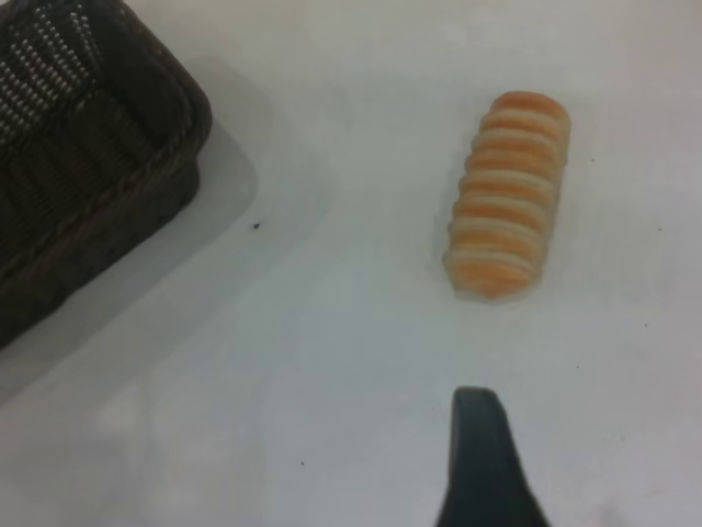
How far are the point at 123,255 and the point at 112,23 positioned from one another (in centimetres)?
16.1

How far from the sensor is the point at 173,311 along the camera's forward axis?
47.6 cm

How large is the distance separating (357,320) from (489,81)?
0.689 feet

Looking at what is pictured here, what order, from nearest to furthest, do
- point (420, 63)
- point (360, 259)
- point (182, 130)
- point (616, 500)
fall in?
point (616, 500) < point (182, 130) < point (360, 259) < point (420, 63)

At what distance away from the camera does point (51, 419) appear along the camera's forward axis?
1.507 ft

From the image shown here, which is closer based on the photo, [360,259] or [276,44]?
[360,259]

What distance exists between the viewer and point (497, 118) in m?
0.449

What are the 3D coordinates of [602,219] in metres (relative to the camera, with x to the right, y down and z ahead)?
(0.172, -0.033, 0.449)

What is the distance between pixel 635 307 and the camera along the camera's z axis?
423mm

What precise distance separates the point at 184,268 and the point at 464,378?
0.215 metres

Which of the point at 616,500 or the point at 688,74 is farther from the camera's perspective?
the point at 688,74

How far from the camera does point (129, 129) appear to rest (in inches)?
20.77

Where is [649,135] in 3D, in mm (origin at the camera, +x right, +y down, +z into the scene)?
(211, -92, 466)

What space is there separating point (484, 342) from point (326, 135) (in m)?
0.199

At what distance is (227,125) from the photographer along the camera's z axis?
20.90 inches

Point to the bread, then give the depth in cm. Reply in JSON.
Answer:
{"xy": [509, 194], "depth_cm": 42.1}

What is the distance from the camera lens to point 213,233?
0.495 meters

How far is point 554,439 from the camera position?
40.1 cm
